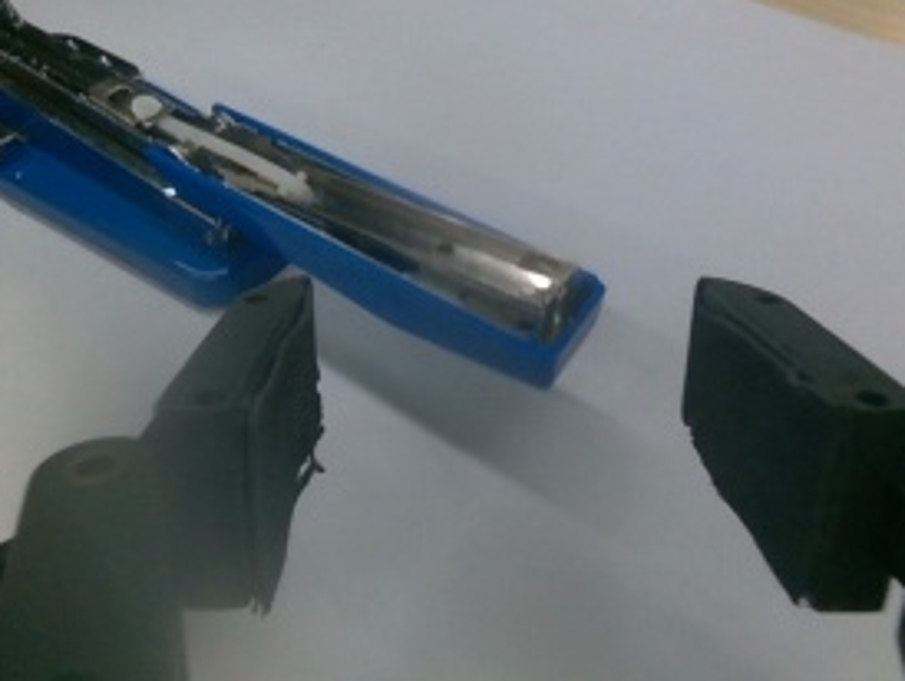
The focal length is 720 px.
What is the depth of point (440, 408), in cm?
16.6
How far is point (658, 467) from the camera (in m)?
0.157
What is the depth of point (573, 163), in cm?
22.5
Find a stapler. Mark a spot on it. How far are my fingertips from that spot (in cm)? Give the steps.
Where the fingertips would meet: pixel (494, 338), depth ≈ 11.2 cm
Stapler: pixel (193, 193), depth ≈ 17.8 cm
Forward = object depth - fingertip depth = 17.8 - 11.2 = 6.6 cm
Right of the fingertips ≈ -6.9 cm
Down from the fingertips ≈ -3.1 cm
Total distance = sqrt(forward^2 + right^2 + down^2) = sqrt(6.6^2 + (-6.9)^2 + (-3.1)^2) = 10.0 cm
